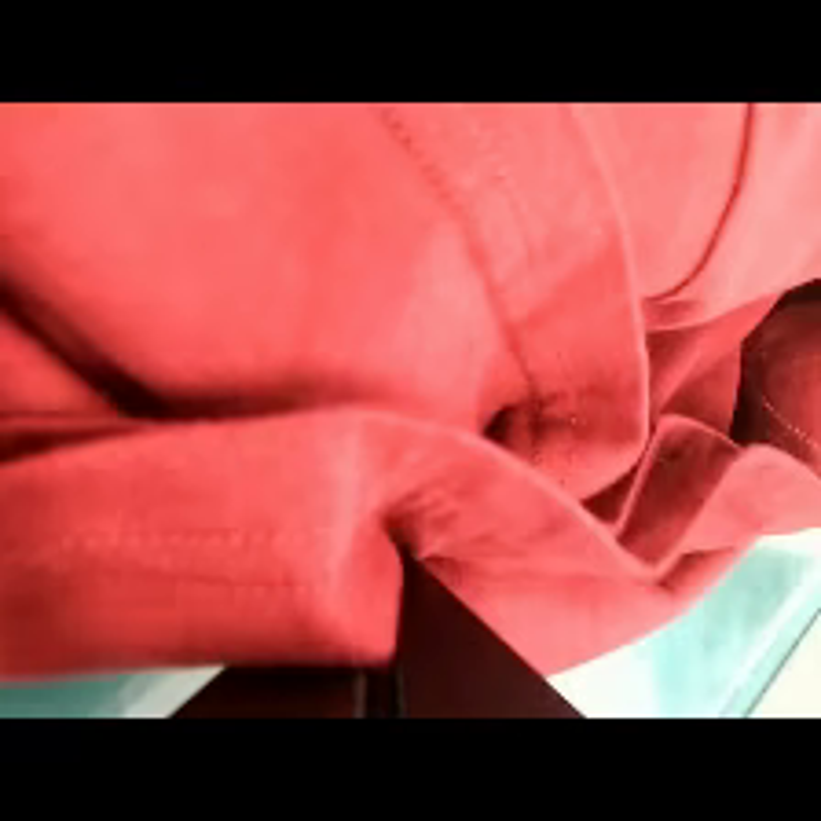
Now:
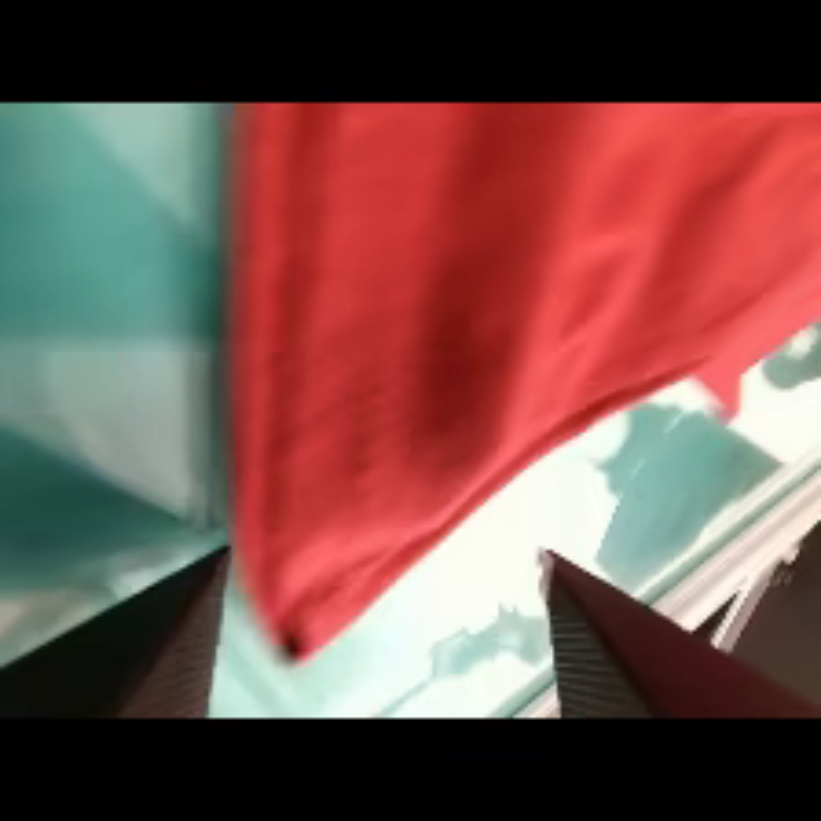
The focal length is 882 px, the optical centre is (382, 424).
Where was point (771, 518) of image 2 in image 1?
[759, 661]
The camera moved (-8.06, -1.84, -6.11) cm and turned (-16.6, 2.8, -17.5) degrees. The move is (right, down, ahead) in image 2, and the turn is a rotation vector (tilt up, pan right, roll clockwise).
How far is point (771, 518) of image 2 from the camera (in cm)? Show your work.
Match in image 1: (759, 661)
Lens distortion: small
With the camera's turn undone = (759, 661) rotated by (16.6, -2.8, 17.5) degrees = (647, 490)
Parallax in x = 647 - 771 = -124 px
Pixels from centre = 647 - 382 = 265 px
Depth = (focal length * move right - pixels from centre * move ahead) / parallax = (882 * (-8.06) - 265 * (-6.11)) / (-124) = (-7108.92 - (-1619.15)) / (-124) = -5489.77 / (-124) = 44.3 cm
